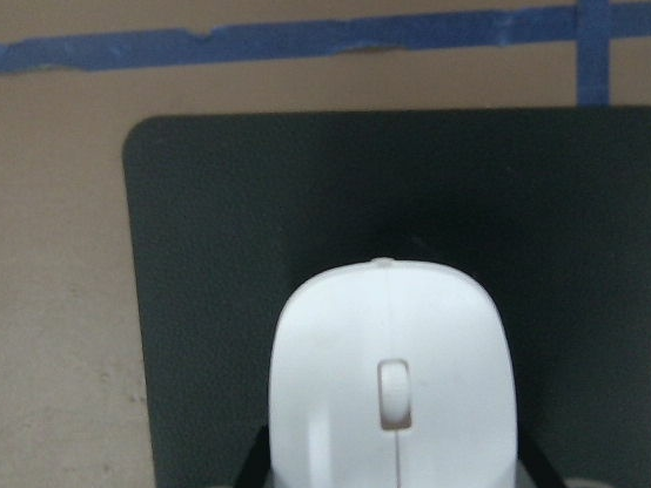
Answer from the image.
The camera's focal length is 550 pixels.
Question: Is the distance from the camera to the spot at (504,391) greater than the distance to the spot at (52,236)? True or false?
Answer: False

Question: how far is the spot at (504,391) from the spot at (354,100) in real life
Answer: 8.9 cm

Question: How far does the spot at (354,100) lie from the point of view of this shot?
Answer: 15.7 cm

Question: ok so the spot at (524,299) and the spot at (393,465), which one is further away from the camera in this shot
Answer: The spot at (524,299)

Question: How far does the spot at (155,263) lie from the point of view of this shot?
Answer: 16.4 cm

Question: Could you check if the spot at (470,31) is closer to the camera than 8.9 cm? True or false?
Answer: False

Question: What's the distance between the spot at (155,263) and the spot at (470,31)?
Answer: 11.3 cm

Question: How long would a straight line from the spot at (52,236) to the spot at (393,465) be?
Answer: 11.5 cm

